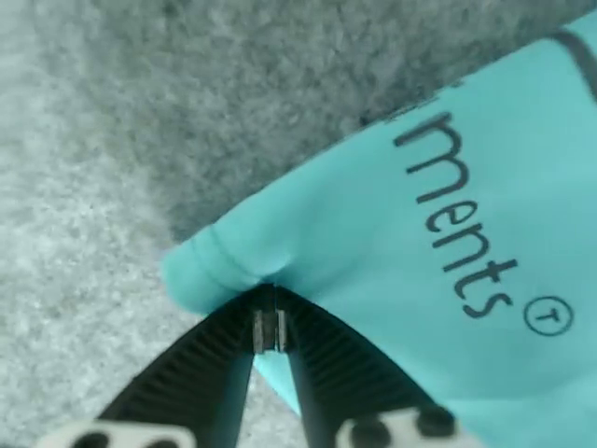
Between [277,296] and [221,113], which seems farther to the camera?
[277,296]

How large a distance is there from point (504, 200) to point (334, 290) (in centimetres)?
4.8

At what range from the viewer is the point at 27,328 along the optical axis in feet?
0.40

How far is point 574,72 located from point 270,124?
68 millimetres

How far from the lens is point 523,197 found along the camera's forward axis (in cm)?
10.1

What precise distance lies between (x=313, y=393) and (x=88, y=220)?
70 mm

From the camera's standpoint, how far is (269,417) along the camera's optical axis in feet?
0.50

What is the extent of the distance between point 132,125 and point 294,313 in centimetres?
6.1

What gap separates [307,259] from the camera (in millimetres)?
110

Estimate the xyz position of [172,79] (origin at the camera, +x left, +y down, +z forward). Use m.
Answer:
(0.027, -0.031, 0.092)

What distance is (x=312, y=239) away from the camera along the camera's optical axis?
0.350 feet

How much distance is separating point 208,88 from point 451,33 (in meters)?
0.05

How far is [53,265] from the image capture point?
11.3cm

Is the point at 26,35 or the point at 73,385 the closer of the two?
the point at 26,35

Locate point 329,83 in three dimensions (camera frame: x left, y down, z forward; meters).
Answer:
(-0.007, -0.032, 0.094)

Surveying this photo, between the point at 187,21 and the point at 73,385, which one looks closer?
the point at 187,21

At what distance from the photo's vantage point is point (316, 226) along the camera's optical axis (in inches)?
4.14

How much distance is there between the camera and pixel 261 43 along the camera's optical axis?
0.293ft

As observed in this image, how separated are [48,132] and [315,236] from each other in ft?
0.22

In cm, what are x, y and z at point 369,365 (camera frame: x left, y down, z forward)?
(-1.6, 3.1, 9.4)

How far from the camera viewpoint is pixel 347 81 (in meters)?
0.09
